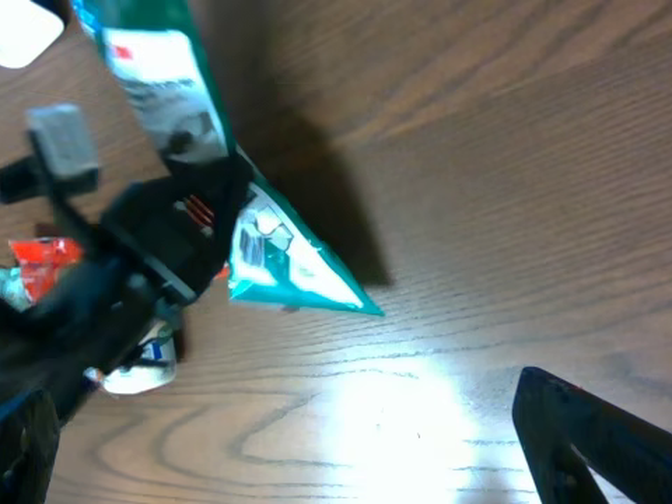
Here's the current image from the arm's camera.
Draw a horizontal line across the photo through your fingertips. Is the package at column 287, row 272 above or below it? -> Above.
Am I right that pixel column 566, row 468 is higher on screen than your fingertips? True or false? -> False.
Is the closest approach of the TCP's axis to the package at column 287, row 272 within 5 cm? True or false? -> False.
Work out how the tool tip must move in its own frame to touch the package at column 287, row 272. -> Right 0.9 cm, down 8.3 cm and forward 22.6 cm.
